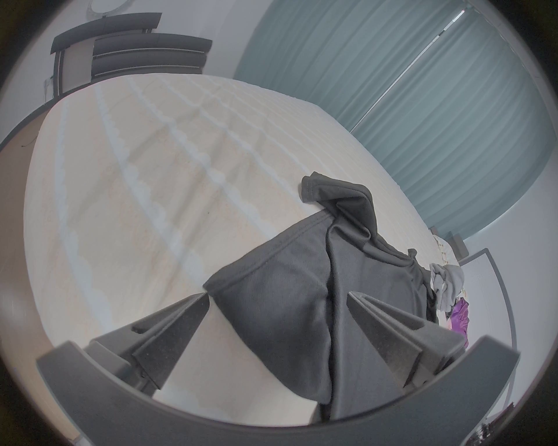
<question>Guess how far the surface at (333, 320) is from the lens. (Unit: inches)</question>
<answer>Roughly 4.7 in</answer>
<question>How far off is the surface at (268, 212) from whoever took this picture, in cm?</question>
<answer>Roughly 16.3 cm</answer>
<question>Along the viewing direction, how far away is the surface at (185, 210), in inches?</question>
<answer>Roughly 4.6 in</answer>
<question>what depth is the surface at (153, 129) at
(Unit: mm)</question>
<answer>Roughly 138 mm</answer>
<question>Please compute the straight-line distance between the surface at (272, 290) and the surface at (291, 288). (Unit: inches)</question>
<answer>Roughly 0.7 in</answer>
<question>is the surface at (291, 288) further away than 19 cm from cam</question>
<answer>No</answer>
